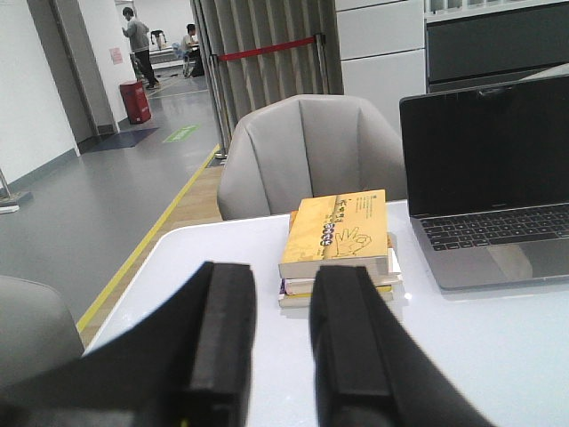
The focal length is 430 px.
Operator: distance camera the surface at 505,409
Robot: 40.7 cm
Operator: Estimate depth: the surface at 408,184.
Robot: 74.6 cm
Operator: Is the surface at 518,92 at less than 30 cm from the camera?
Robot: no
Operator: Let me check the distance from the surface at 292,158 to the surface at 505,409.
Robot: 79.1 cm
